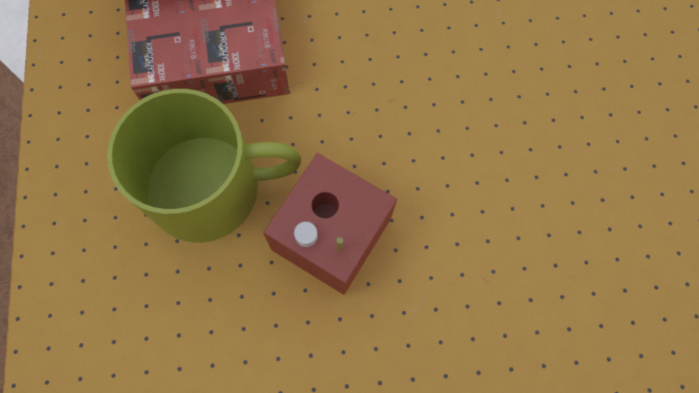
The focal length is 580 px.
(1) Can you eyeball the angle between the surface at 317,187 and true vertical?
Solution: Approx. 89°.
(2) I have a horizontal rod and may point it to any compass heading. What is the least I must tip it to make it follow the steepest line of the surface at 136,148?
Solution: Approx. 90°.
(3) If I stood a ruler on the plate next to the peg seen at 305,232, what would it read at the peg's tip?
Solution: Approx. 0.01 m.
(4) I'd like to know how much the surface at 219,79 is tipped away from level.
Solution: Approx. 89°.
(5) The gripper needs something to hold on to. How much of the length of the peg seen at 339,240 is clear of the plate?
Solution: Approx. 0.02 m.
